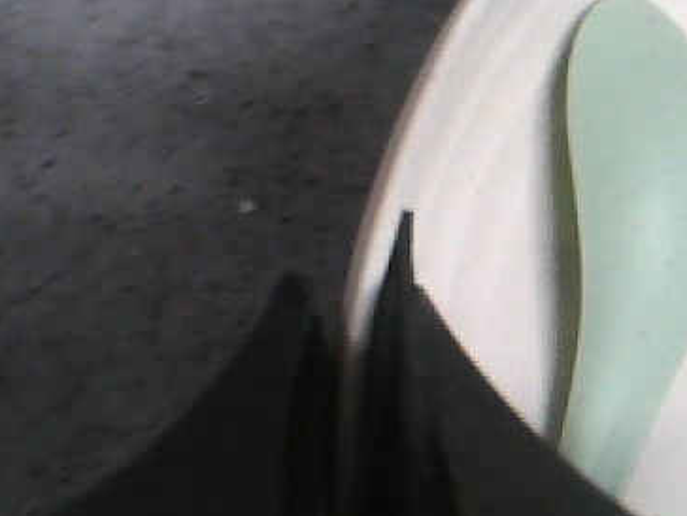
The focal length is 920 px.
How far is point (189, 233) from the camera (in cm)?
21.0
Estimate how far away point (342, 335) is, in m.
0.117
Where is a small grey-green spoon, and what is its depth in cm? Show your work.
Position in the image: (650, 137)
Edge pixels: (646, 436), (653, 7)
Size in pixels = √((653 - 646)² + (436 - 7)²) = 429 px
Actual size ≈ 8.5 cm
Distance from the camera = focal length × actual size / size in pixels = 920 × 8.5 / 429 = 18.2 cm
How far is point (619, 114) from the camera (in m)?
0.180
